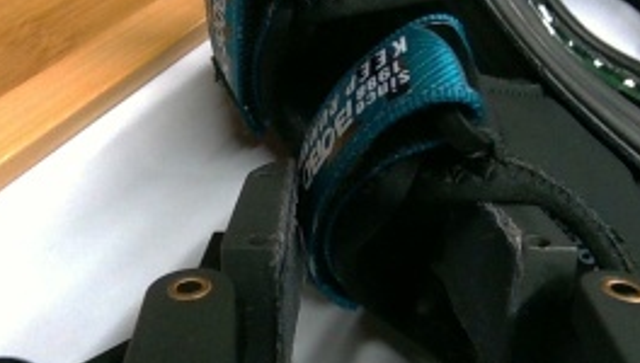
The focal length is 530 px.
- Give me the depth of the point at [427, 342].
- 10.9 centimeters
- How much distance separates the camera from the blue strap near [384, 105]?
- 8.6 centimeters
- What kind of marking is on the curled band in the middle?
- Pale printed lettering
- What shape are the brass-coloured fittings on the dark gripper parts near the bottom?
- They are round rings with a hole in the middle.
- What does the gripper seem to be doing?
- Reaching for a strap
